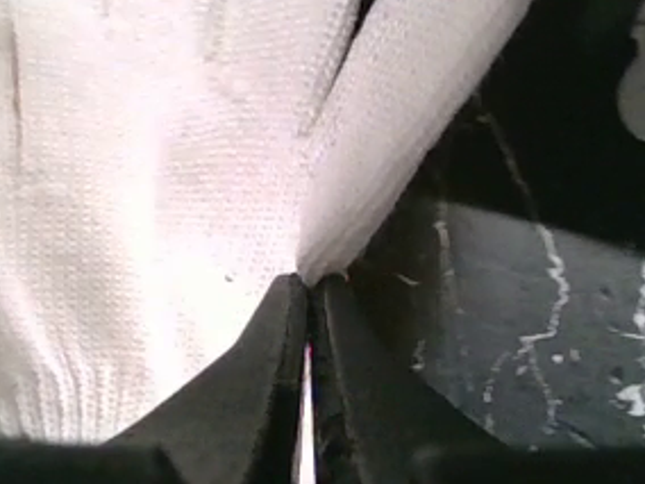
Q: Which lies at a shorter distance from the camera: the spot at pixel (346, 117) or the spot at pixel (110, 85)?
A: The closer one is the spot at pixel (346, 117).
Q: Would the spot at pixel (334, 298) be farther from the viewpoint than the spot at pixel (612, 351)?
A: Nope
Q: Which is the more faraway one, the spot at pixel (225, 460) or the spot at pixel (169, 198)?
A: The spot at pixel (169, 198) is more distant.
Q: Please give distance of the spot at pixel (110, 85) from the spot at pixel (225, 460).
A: That's roughly 12 cm.
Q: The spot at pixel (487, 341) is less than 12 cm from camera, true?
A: Nope
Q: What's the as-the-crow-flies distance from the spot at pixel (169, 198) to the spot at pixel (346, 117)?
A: Roughly 5 cm.
